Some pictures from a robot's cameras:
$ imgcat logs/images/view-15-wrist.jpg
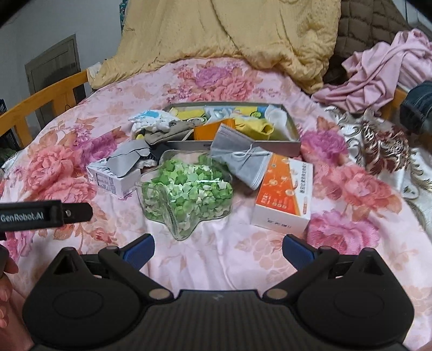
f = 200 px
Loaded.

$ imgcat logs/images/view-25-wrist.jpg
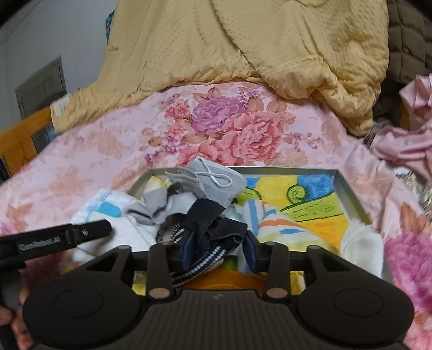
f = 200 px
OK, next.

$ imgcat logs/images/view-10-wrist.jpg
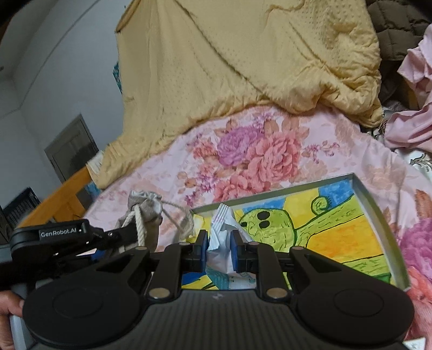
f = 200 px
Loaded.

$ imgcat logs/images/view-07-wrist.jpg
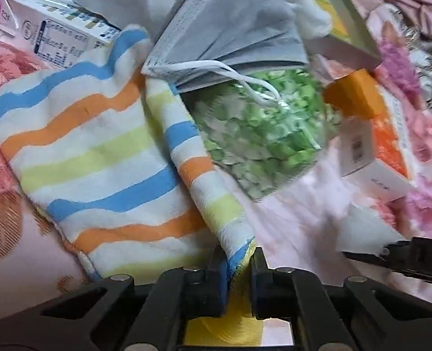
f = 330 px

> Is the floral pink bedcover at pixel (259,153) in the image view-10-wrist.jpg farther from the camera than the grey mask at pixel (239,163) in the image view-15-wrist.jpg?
yes
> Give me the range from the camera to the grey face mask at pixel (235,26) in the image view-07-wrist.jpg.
17.5 centimeters
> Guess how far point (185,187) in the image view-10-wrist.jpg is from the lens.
49.8 centimeters
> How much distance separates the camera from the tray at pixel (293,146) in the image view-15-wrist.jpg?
36.5 centimeters
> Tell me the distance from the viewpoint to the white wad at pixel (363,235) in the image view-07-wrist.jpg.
21.1 centimeters
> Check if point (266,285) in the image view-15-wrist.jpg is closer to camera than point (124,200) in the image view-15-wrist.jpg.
yes
